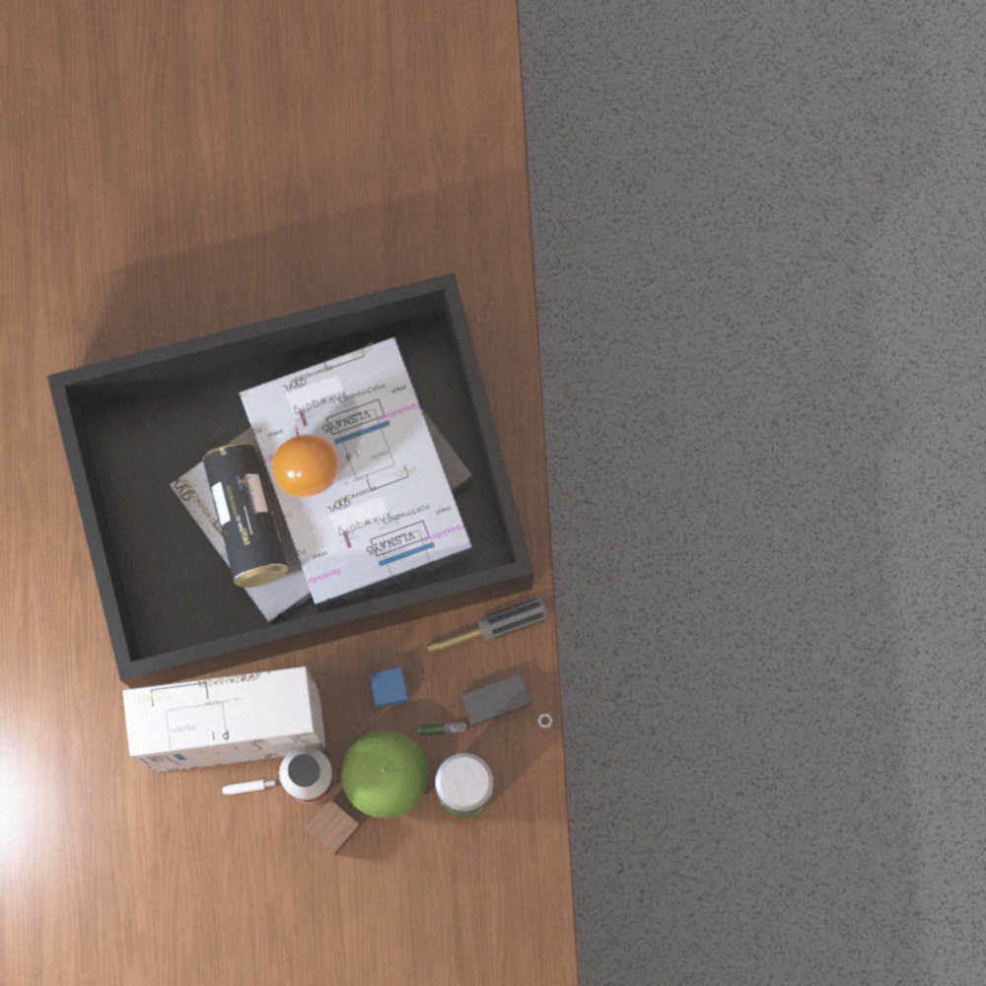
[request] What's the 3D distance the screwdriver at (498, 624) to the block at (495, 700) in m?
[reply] 0.07 metres
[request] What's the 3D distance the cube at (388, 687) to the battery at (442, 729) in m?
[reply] 0.07 metres
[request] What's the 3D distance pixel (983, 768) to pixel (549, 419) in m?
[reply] 0.67 metres
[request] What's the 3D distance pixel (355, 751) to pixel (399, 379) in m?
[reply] 0.36 metres
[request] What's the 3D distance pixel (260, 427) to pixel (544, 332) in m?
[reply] 0.78 metres
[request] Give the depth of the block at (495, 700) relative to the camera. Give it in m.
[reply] 2.72 metres
